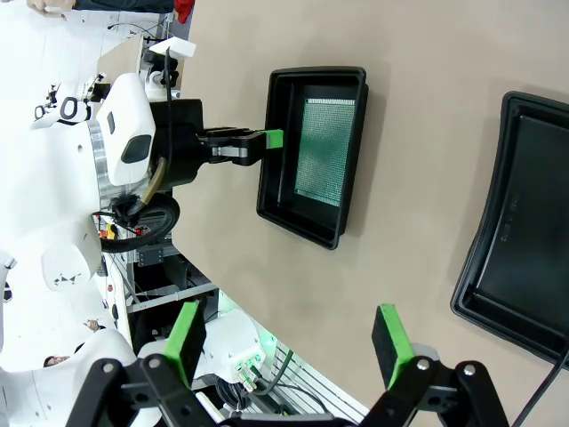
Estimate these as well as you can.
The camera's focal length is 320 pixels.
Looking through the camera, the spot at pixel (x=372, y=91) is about 0.306 m away.
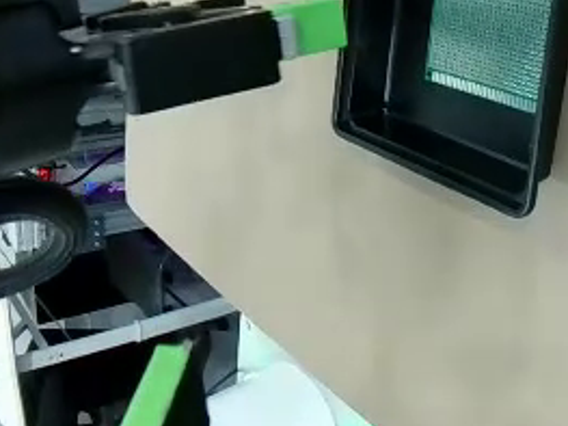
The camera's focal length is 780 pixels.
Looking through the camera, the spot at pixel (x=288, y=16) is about 0.296 m away.
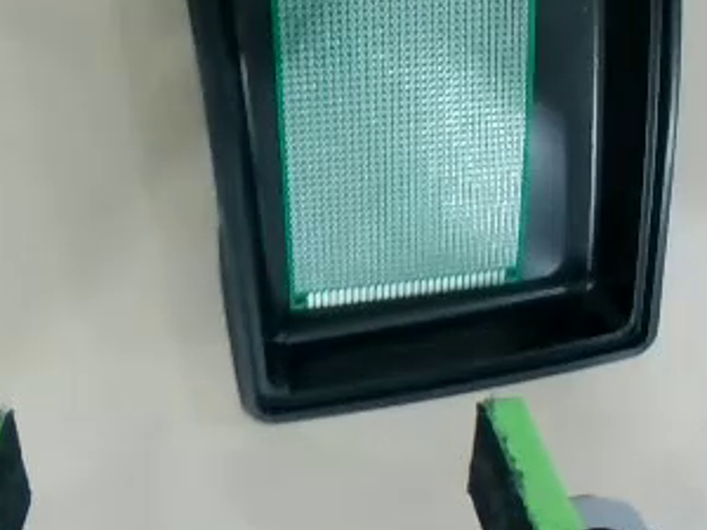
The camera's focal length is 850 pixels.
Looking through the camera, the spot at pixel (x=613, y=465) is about 0.356 m away.
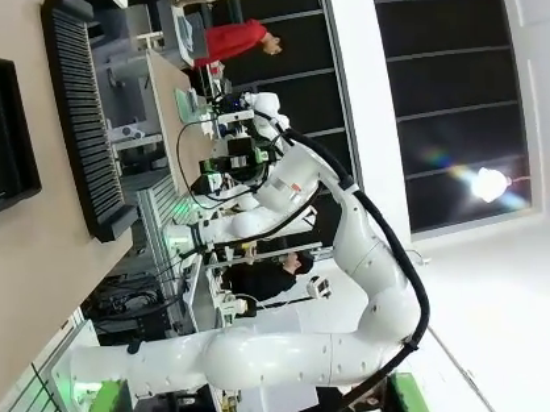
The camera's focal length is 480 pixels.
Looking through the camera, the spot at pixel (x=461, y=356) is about 3.581 m away.
